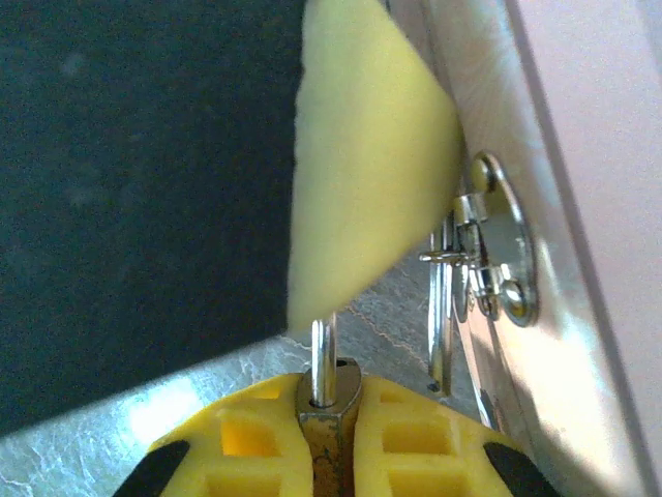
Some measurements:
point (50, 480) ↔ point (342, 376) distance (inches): 4.6
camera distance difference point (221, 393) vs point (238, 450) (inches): 2.2
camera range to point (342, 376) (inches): 3.3
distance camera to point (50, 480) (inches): 5.2
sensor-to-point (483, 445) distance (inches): 2.5
